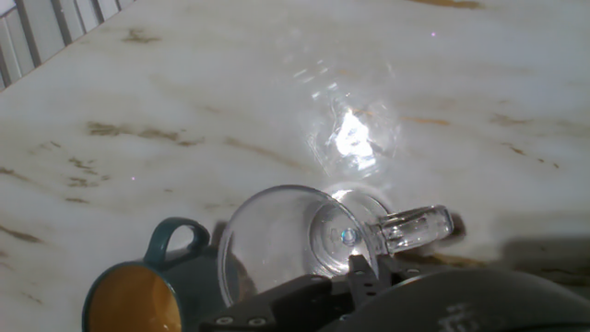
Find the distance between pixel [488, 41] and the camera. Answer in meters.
0.323 m
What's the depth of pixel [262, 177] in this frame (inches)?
14.6 in
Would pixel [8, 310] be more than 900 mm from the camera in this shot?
Nope
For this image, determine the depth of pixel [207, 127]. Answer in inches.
15.2 in
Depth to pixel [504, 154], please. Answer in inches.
12.5 in
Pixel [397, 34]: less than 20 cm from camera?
Nope
